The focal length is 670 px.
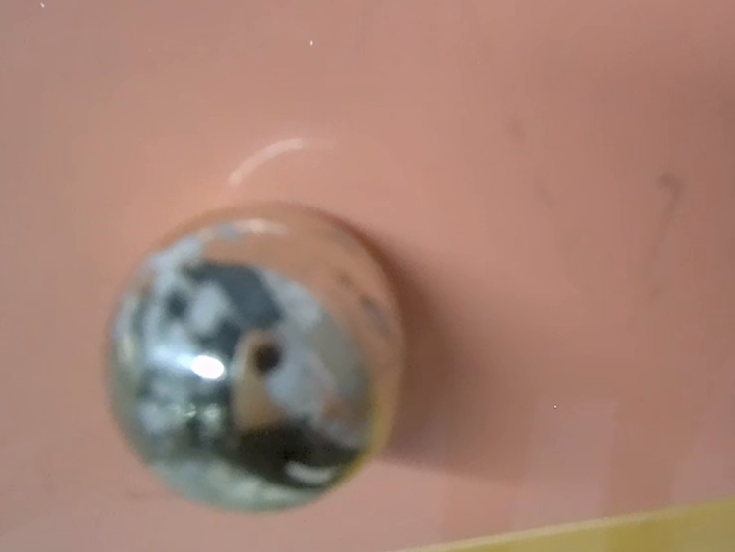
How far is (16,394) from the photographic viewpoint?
0.258ft

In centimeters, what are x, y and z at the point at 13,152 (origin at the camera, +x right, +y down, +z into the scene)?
(-2.9, -0.9, 6.8)

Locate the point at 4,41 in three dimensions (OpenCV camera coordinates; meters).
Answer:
(-0.028, -0.017, 0.065)

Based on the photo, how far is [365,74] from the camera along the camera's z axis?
0.178ft

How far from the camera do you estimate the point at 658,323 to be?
0.178ft

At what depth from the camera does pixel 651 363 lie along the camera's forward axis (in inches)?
2.22

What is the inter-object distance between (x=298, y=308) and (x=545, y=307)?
21mm

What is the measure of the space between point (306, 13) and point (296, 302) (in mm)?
20

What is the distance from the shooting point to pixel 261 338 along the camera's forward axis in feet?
0.173

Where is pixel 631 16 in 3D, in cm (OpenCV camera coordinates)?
(1.9, -1.7, 4.7)

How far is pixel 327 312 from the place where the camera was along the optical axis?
54 millimetres

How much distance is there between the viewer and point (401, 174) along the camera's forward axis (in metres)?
0.056

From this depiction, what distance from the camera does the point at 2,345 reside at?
76mm

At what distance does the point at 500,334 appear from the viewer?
0.059 metres
